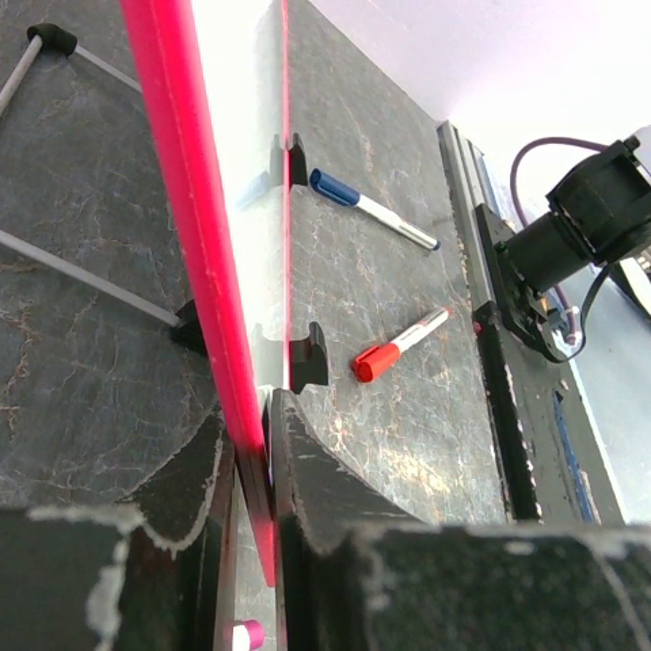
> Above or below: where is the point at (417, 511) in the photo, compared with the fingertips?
The point at (417, 511) appears below the fingertips in the photo.
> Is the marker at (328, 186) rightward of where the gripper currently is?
yes
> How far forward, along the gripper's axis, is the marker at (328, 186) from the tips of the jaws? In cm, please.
To be level with the marker at (328, 186), the gripper must still advance 25.6 cm.
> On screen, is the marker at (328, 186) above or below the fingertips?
In the image, the marker at (328, 186) is above the fingertips.
